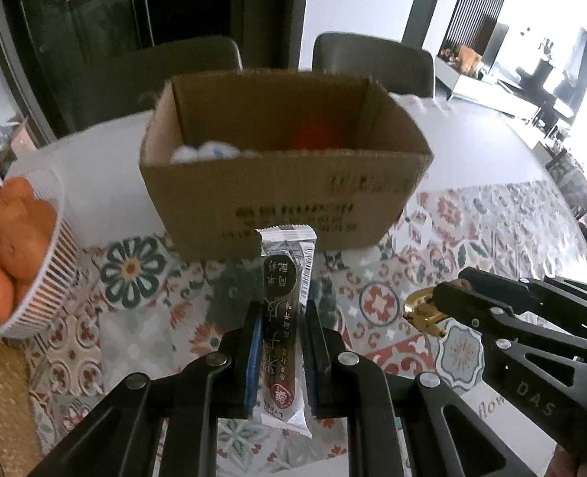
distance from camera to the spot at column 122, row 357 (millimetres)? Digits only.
226

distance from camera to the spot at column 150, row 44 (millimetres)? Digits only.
919

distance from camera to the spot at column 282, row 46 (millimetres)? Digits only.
1172

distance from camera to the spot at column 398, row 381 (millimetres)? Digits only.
73

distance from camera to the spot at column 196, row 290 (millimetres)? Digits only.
276

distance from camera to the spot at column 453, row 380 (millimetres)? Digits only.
249

